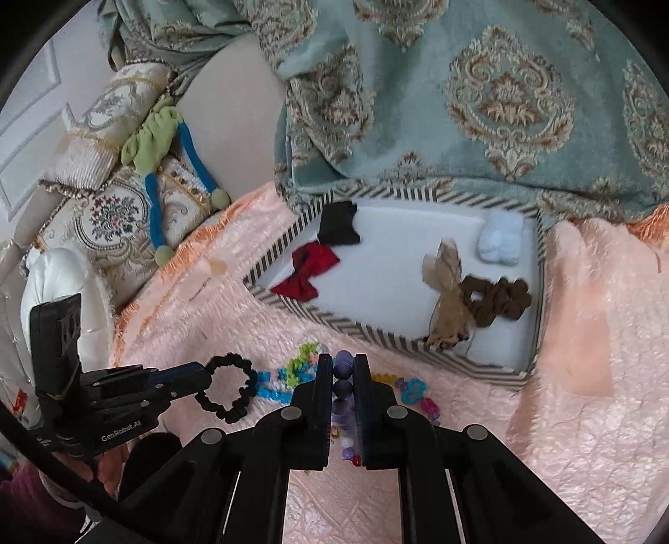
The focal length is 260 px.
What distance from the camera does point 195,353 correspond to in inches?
12.12

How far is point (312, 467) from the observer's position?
0.209ft

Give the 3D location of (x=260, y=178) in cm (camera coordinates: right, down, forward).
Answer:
(-21.9, -34.2, 66.3)

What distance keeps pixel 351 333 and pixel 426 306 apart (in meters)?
0.079

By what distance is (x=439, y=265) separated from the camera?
237mm

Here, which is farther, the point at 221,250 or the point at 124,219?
the point at 124,219

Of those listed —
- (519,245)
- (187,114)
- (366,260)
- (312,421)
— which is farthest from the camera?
(187,114)

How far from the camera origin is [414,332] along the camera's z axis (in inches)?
9.15

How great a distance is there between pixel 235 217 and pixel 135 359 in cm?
38.6

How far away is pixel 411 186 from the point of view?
0.368 m

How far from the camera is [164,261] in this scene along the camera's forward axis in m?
0.564

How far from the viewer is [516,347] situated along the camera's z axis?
0.182m

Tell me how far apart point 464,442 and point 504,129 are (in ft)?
1.345

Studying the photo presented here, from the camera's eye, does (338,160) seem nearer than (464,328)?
No

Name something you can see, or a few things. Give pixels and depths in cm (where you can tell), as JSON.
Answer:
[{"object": "purple bead bracelet", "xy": [344, 387]}, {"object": "brown scrunchie", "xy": [498, 301], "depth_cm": 19.4}, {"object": "pale blue puff", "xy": [502, 241], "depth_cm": 22.1}, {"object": "tan bow", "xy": [445, 293], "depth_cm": 21.4}, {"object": "ring", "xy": [228, 391]}]

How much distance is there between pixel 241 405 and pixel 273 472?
19.8 cm

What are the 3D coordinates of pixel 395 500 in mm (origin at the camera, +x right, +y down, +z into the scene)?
(41, 144, 137)

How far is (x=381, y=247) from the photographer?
32.8 cm
